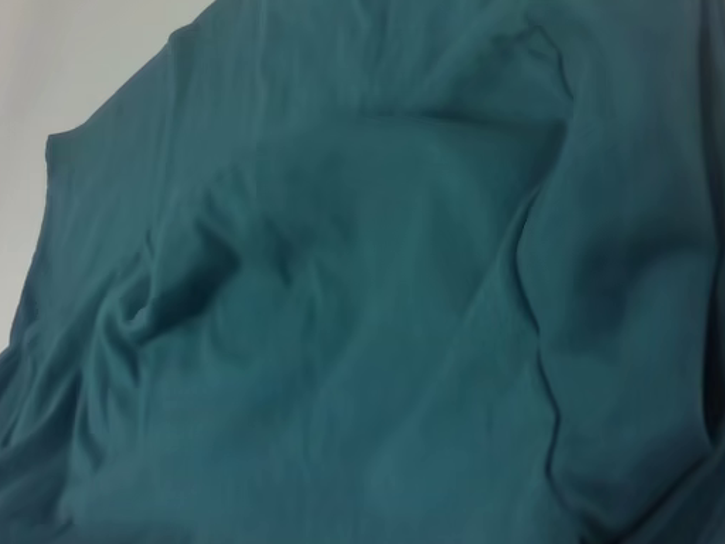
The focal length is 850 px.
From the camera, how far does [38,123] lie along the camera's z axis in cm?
76.9

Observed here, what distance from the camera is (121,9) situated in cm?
69.0

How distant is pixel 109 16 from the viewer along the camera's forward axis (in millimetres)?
708

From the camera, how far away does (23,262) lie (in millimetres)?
684

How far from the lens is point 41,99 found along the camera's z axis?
0.78 metres
